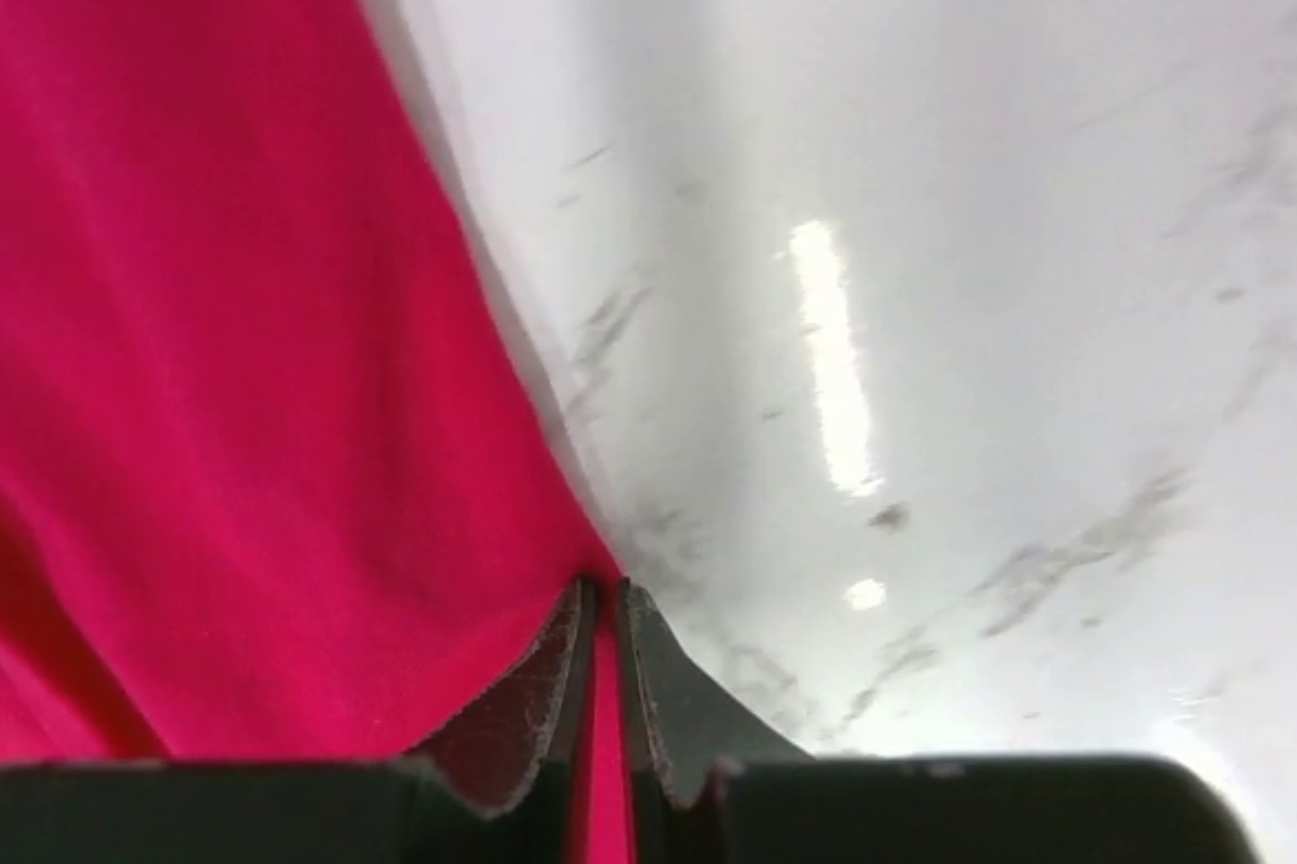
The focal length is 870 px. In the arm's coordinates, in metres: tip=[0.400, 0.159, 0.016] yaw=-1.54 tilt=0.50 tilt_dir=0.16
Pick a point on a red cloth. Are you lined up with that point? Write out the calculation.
Red cloth: at (246, 509)
Where the gripper would land: (606, 598)
Offset right in the picture: about -0.059 m
Offset up in the picture: about 0.018 m
Picture right, in the arm's axes = (cos(yaw), sin(yaw)) = (cos(-1.54), sin(-1.54)) = (0.031, -1.000)
Picture up, in the arm's axes = (-sin(yaw), cos(yaw)) = (1.000, 0.031)
Move = offset right * picture right + offset up * picture up = -0.059 * (0.031, -1.000) + 0.018 * (1.000, 0.031) = (0.016, 0.060) m
New position = tip + move = (0.400, 0.159) + (0.016, 0.060) = (0.416, 0.219) m
Length of the move = sqrt(0.016^2 + 0.060^2) = 0.062 m
Lined up (within 0.02 m)? 0.062 >= 0.02, so no
